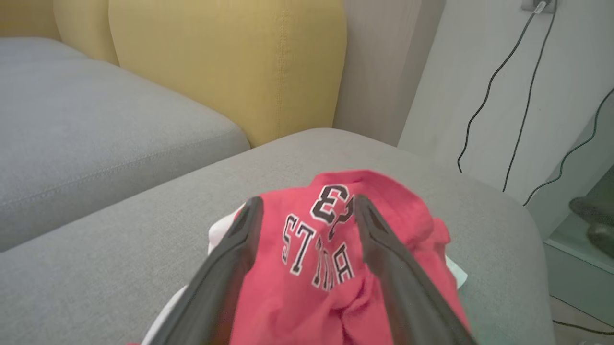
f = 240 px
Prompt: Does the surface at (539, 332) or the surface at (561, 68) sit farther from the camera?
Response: the surface at (561, 68)

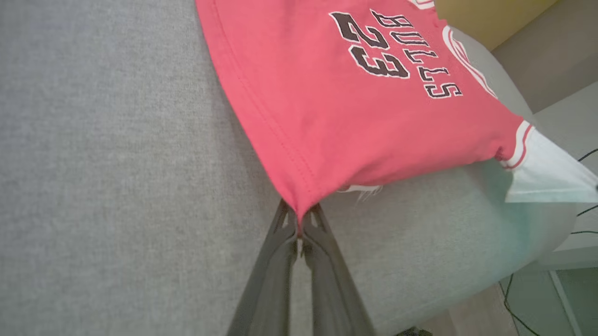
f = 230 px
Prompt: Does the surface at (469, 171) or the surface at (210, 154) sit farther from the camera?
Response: the surface at (469, 171)

